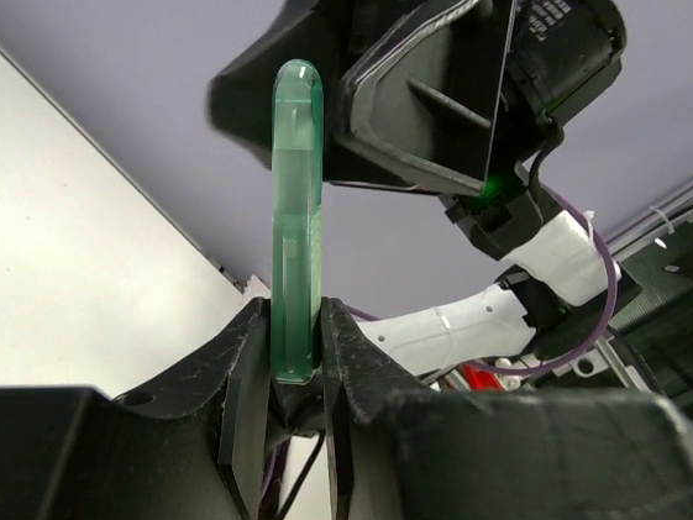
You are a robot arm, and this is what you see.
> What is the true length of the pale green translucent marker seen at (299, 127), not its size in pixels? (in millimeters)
~87mm
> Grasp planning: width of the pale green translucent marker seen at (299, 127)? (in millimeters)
~14mm
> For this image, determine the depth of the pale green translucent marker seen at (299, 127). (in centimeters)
~12.8cm
